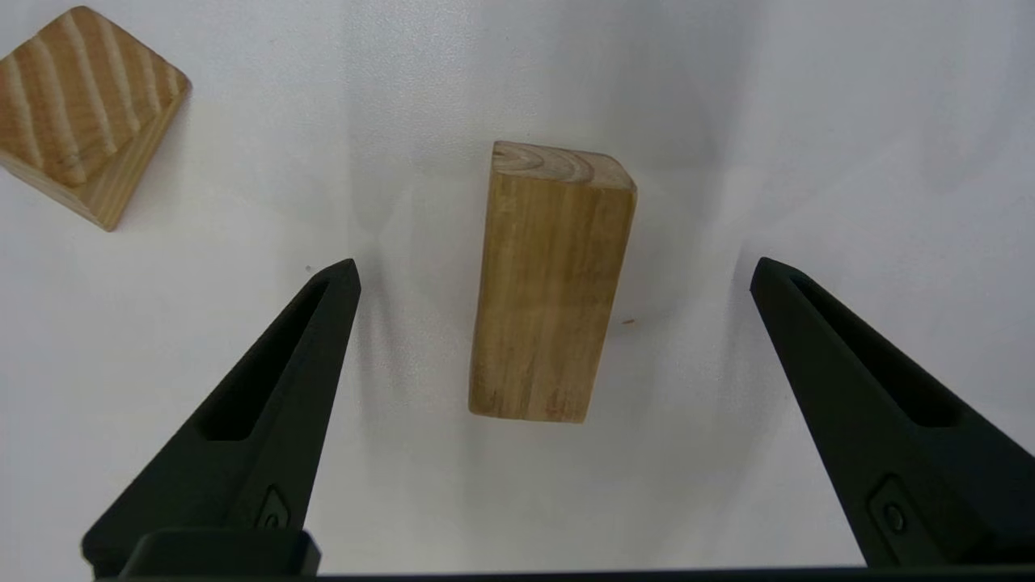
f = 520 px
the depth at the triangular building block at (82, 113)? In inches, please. 4.3 inches.
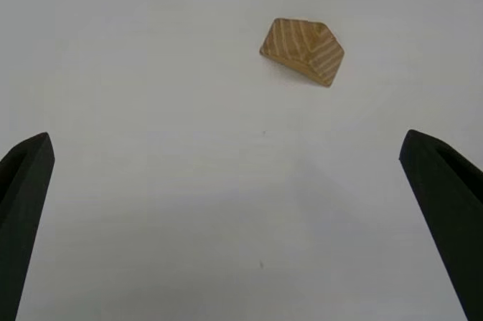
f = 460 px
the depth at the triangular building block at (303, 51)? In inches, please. 10.5 inches.
